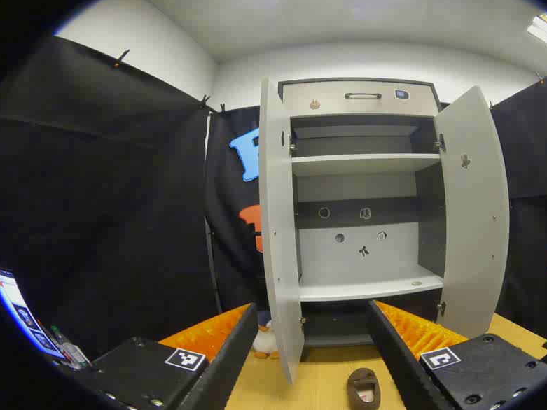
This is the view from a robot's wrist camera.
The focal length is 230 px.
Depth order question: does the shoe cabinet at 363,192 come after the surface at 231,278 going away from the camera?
no
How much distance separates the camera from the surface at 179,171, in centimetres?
about 102.1 centimetres
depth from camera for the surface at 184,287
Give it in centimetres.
about 97.4 centimetres
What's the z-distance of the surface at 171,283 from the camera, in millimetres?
about 915 millimetres
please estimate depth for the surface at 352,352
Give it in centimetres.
about 57.2 centimetres
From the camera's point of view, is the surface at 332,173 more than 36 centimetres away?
yes
